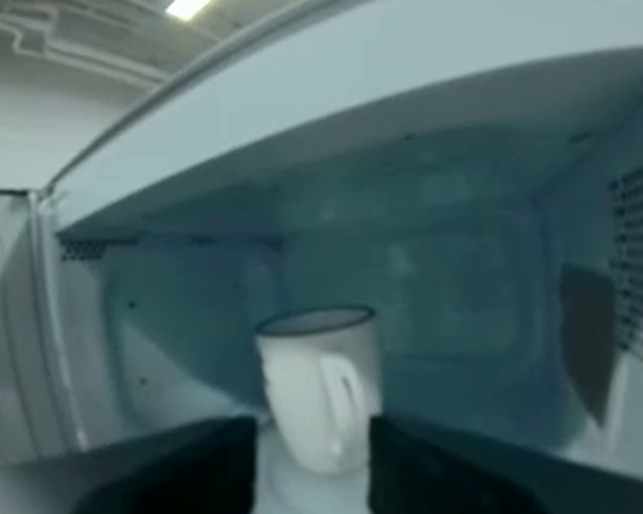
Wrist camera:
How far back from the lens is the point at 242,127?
86 mm

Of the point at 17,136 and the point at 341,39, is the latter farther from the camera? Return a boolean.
False

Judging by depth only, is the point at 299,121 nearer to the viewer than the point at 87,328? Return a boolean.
True

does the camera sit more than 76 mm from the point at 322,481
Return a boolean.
True

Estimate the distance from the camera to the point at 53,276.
161 mm

